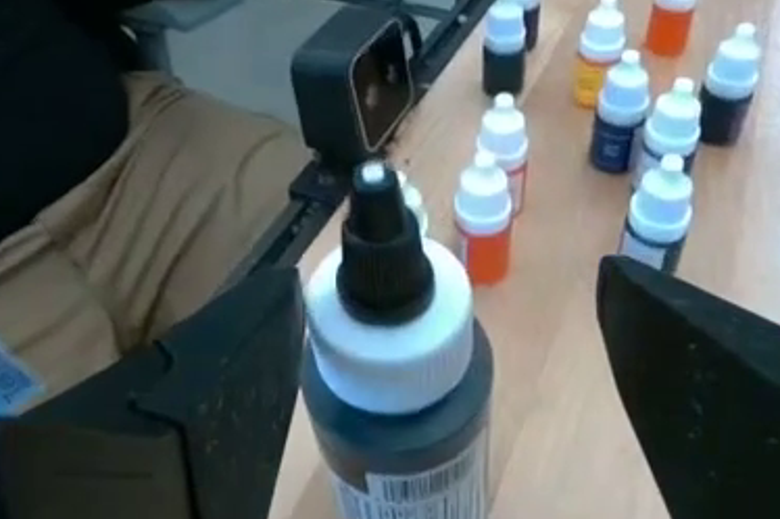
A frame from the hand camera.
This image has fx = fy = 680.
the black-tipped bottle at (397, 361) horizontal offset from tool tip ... Left 0.9 cm
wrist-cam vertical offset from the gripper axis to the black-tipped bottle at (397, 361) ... Down 0.7 cm
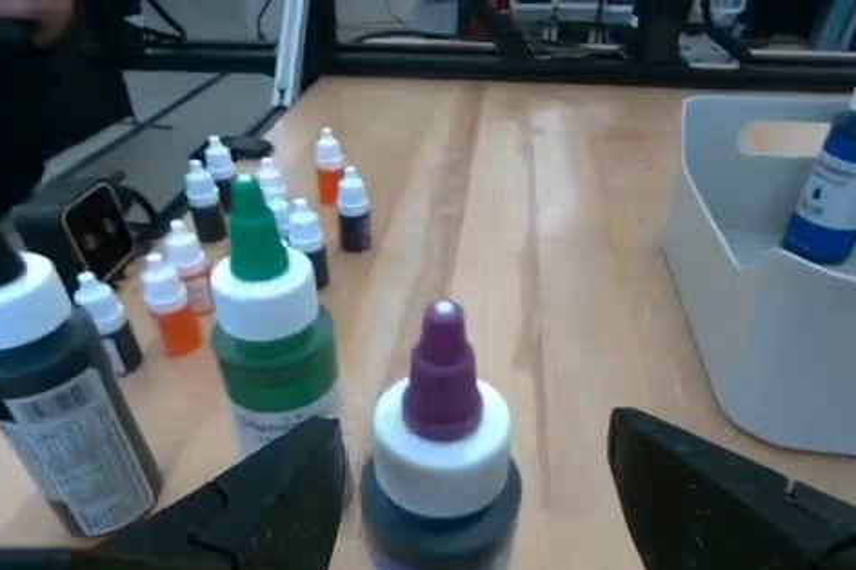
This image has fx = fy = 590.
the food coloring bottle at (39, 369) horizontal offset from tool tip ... Left 11.3 cm
